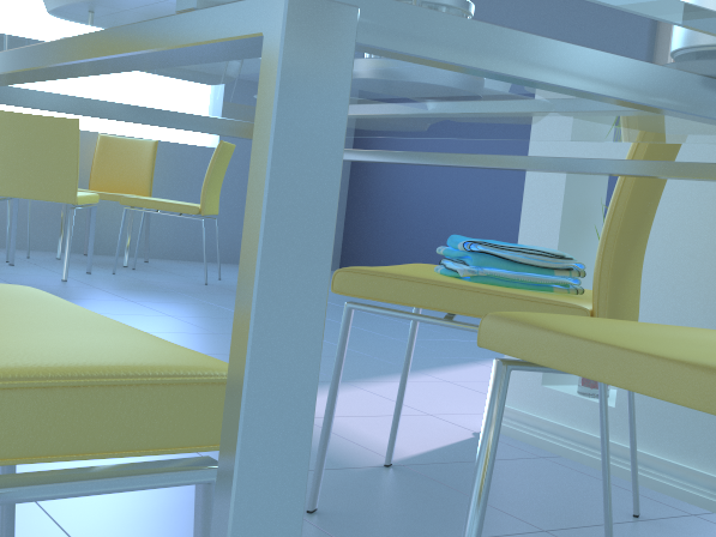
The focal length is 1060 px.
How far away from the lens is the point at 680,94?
0.62 m

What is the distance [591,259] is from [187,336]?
4.86 ft

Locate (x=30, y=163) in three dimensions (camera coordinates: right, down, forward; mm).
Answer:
(-1402, -450, 4574)

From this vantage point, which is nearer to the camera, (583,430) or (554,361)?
(554,361)

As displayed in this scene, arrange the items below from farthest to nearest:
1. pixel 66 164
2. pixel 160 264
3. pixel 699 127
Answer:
pixel 160 264, pixel 66 164, pixel 699 127

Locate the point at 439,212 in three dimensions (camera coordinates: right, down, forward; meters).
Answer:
(0.48, -0.33, 6.26)

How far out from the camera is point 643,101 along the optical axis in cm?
60

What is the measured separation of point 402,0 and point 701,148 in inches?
63.1

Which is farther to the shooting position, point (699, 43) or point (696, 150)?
point (696, 150)

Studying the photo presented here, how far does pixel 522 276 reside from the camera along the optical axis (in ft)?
5.26

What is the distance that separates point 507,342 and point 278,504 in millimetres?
714

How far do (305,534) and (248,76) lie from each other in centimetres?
82

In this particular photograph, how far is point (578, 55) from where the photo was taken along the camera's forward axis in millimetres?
572

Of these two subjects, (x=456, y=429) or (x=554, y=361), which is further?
(x=456, y=429)

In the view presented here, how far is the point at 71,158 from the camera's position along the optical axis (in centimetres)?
458

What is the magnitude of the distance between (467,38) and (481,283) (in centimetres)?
108

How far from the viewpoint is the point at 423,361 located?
338cm

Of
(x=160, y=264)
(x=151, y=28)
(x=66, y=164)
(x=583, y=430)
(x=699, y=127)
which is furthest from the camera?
(x=160, y=264)

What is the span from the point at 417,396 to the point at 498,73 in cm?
224

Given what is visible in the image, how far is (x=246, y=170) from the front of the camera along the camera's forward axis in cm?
669

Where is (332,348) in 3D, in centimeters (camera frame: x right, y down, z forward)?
(-8, 26, 345)

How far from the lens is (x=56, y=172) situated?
15.0 feet

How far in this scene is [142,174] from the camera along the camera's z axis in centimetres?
599
